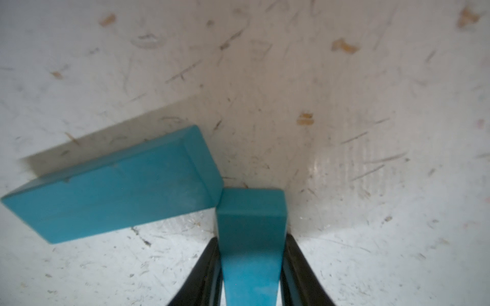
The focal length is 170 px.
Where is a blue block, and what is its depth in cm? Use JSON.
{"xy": [244, 275], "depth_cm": 8.6}
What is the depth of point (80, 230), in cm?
7.7
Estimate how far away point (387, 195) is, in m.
0.079
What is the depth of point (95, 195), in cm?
6.7
